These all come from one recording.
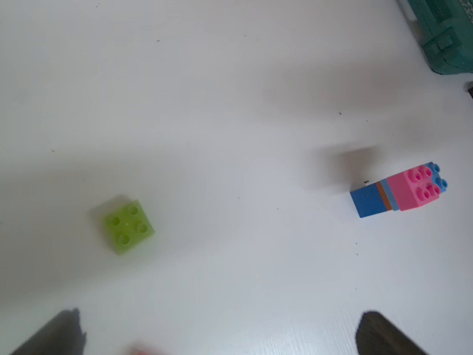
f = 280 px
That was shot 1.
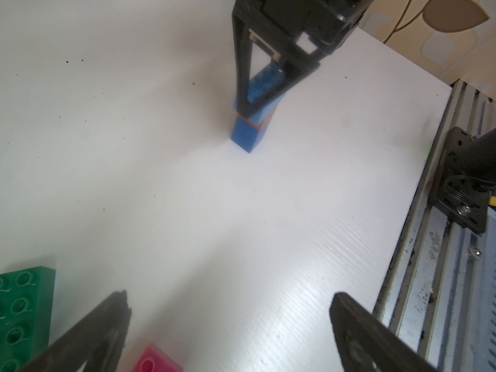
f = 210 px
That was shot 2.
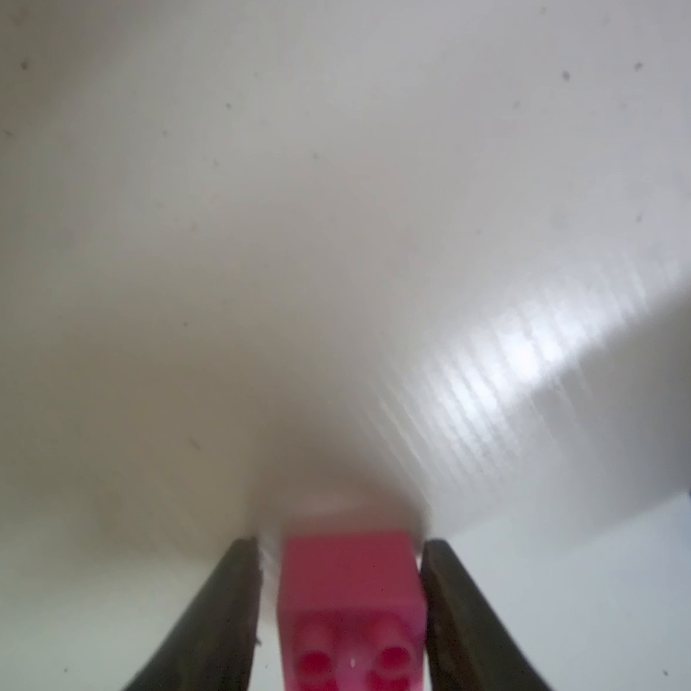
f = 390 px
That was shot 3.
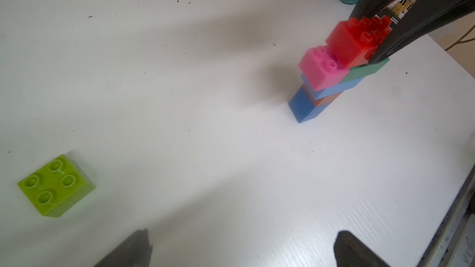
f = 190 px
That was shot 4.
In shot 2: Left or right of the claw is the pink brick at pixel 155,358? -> Left
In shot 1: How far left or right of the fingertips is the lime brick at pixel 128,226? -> 7 cm to the left
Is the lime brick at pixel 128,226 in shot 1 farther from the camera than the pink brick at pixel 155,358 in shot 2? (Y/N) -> Y
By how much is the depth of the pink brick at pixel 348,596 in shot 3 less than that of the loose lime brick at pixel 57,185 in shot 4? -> 7 cm
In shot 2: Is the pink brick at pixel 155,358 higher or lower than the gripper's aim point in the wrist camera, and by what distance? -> 8 cm down
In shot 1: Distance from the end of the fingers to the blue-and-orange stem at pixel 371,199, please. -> 28 cm
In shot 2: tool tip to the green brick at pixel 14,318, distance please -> 15 cm
